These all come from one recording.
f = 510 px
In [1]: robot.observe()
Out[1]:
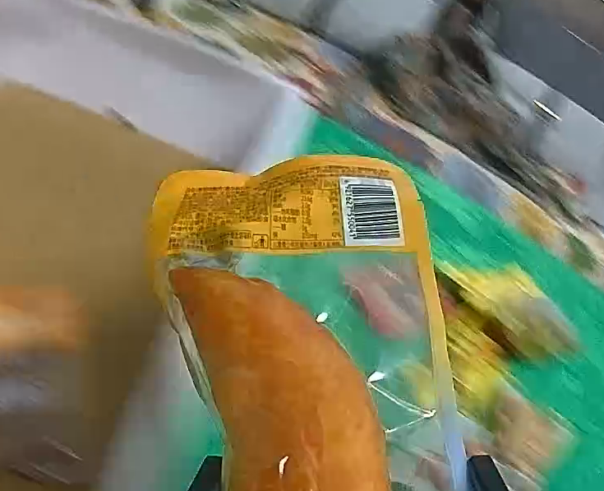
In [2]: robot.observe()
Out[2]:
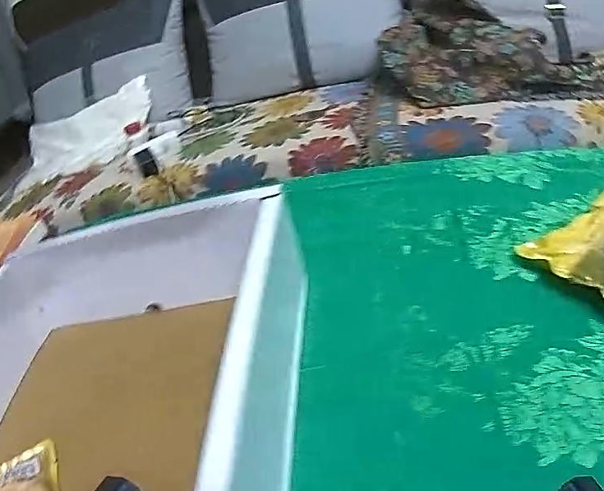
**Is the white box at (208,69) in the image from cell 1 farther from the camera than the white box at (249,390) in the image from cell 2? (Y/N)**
Y

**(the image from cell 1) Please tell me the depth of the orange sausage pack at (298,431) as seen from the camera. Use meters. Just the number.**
0.098

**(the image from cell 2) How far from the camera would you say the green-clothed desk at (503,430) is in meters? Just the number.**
0.293

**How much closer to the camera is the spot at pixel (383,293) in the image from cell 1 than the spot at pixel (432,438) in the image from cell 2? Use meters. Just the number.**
0.170

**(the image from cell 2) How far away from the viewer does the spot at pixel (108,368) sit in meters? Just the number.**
0.441

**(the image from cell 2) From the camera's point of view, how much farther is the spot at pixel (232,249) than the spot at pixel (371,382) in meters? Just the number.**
0.091

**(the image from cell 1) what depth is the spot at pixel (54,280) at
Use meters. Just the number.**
0.305

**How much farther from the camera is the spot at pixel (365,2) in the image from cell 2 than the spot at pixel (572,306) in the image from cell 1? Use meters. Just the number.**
0.556

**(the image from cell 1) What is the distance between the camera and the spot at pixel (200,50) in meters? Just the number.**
0.419

